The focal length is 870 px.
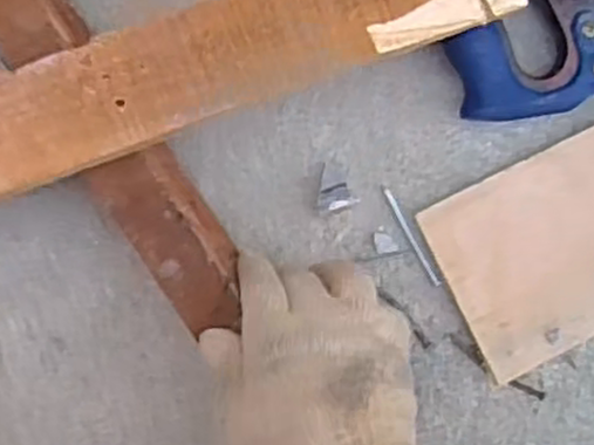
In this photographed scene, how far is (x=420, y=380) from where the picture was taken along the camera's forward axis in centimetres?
56.0

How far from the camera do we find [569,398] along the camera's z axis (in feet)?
1.848

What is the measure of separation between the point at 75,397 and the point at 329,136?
0.761 ft

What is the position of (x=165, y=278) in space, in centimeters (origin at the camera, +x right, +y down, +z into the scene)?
(-8.2, 3.5, 57.0)

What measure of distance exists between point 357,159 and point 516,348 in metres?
0.162

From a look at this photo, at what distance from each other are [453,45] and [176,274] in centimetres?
23.1

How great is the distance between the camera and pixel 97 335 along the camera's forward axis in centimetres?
57.3

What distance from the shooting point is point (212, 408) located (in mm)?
563

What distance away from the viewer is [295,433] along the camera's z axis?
0.560 meters

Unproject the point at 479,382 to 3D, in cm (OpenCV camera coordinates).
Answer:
(12.0, 10.4, 56.0)

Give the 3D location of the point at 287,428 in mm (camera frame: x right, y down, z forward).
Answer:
(-4, 131, 560)

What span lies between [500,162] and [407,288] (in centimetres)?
10.4

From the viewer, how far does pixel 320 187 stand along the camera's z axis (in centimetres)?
55.8

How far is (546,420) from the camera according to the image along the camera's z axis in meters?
0.564

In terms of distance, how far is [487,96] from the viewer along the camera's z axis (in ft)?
1.829

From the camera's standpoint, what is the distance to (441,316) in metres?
0.562

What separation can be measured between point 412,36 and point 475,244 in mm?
159

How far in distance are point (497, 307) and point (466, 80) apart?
0.150 metres
